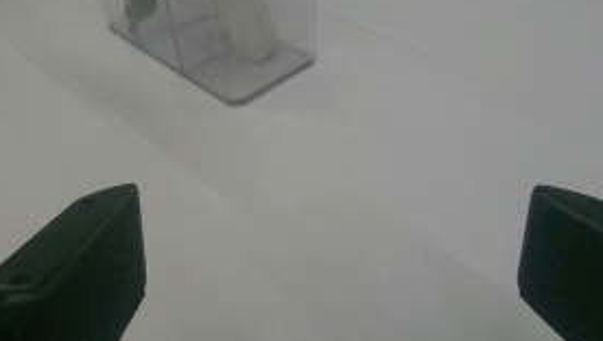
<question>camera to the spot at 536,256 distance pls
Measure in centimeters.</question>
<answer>9.4 centimeters</answer>
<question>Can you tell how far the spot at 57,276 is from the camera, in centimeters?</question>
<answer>6.2 centimeters</answer>
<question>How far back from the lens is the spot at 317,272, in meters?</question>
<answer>0.163 meters</answer>
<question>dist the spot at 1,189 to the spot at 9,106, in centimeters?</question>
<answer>6.4 centimeters</answer>
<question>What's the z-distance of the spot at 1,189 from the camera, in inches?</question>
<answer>7.5 inches</answer>
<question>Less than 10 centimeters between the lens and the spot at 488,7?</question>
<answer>no</answer>
